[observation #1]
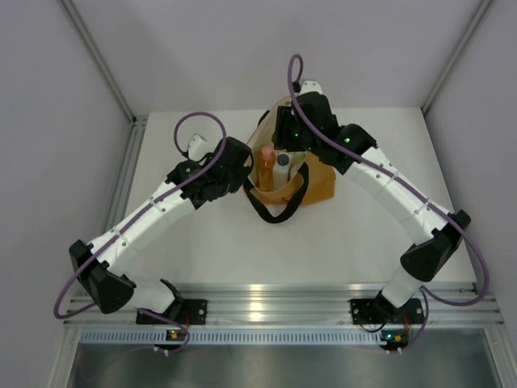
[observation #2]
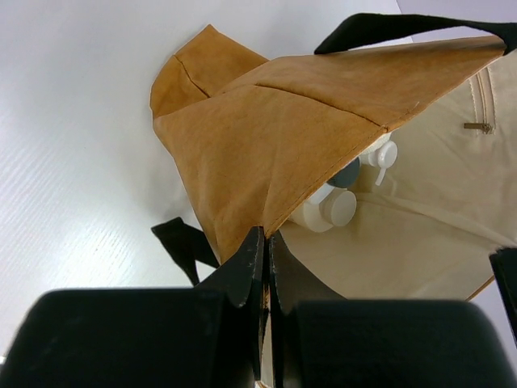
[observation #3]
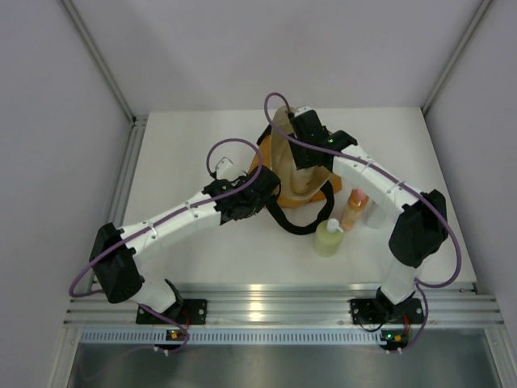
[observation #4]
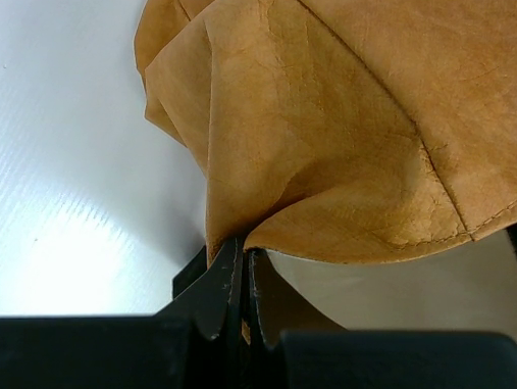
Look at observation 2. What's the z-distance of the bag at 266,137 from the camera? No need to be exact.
18 centimetres from the camera.

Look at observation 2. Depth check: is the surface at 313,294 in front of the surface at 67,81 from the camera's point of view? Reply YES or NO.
YES

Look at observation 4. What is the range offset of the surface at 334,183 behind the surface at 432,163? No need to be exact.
2 centimetres.

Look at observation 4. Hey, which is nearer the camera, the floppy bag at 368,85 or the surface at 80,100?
The floppy bag at 368,85, I think.

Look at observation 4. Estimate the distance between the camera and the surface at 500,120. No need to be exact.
Somewhere near 11 centimetres.

